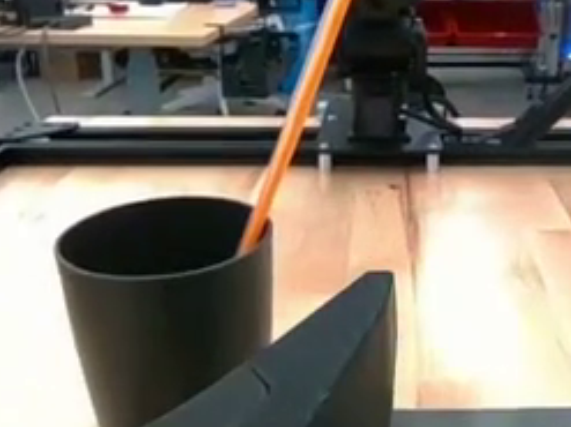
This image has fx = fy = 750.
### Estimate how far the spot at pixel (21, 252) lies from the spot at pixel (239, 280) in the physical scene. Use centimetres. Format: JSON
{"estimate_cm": 38.8}

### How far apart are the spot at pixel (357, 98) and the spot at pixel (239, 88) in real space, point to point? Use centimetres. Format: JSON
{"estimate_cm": 179.1}

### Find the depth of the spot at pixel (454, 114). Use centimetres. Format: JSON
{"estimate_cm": 93.2}

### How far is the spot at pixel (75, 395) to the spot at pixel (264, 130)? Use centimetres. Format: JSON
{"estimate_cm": 44.6}

